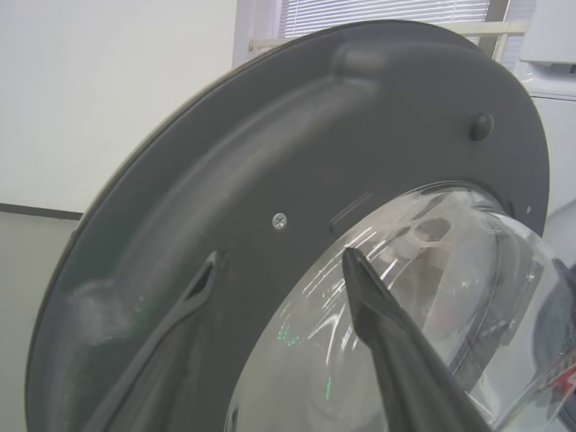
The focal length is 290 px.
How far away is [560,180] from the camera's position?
0.346m

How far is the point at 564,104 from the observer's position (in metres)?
0.333

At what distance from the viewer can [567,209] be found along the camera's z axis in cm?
35.4

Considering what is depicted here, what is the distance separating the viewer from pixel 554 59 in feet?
1.105

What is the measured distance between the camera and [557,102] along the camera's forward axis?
0.338 m

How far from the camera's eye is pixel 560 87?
33.5 centimetres
